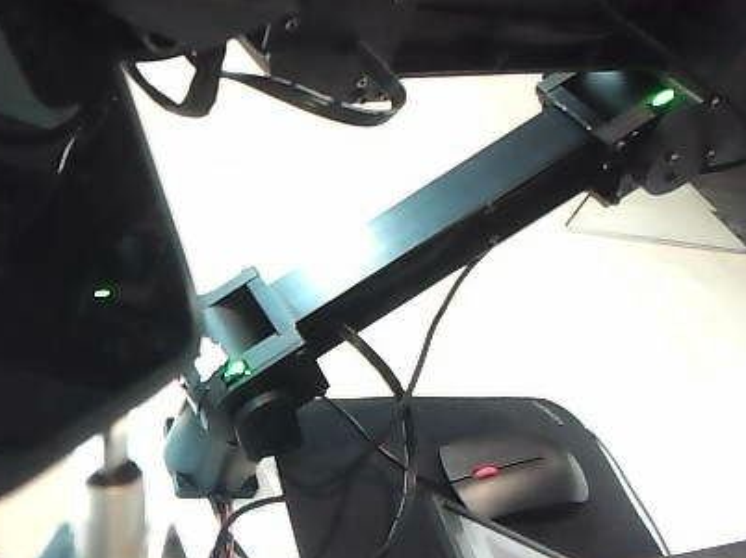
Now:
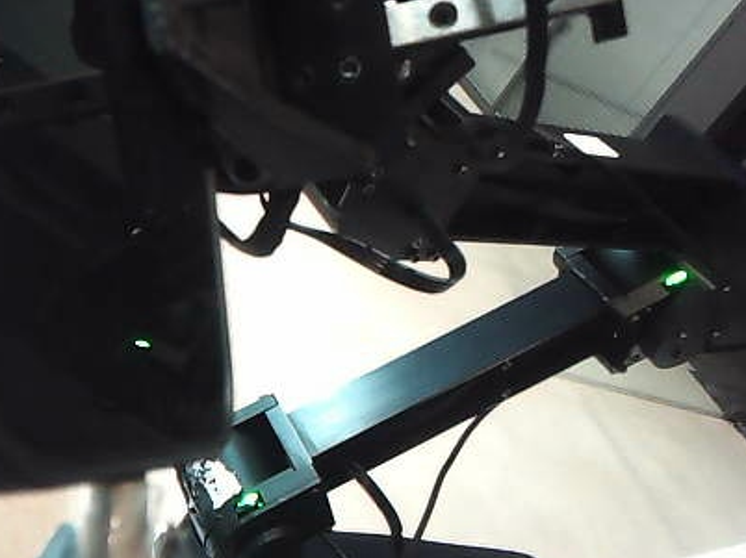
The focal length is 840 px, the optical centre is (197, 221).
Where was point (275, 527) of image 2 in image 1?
[265, 392]
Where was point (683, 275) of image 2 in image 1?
[670, 93]
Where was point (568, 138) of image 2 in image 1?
out of view
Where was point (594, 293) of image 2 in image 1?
[578, 124]
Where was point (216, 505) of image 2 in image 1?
[204, 377]
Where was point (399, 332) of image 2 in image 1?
hidden
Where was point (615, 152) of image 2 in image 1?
out of view
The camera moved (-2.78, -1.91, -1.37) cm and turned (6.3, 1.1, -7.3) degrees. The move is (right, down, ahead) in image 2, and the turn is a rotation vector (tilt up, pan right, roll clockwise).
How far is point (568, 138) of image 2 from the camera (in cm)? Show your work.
Same point in image 1: out of view, so can't triangulate
Depth ≈ 40.6 cm
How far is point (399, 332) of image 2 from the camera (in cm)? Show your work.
Same point in image 1: hidden, so can't triangulate
Depth ≈ 252.8 cm
